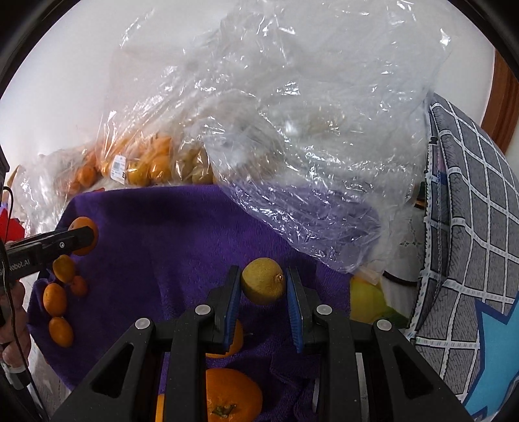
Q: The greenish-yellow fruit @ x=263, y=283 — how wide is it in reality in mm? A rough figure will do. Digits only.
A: 25
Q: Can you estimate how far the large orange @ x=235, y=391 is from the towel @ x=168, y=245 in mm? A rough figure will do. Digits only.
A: 131
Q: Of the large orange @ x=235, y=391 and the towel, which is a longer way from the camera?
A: towel
